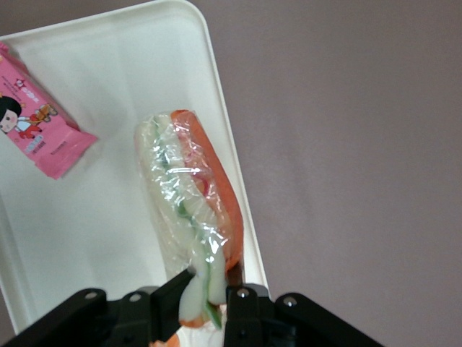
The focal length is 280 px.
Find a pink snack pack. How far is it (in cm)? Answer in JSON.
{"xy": [47, 135], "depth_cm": 24.7}
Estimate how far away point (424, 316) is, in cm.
31.0
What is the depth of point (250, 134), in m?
0.289
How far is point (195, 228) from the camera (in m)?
0.139
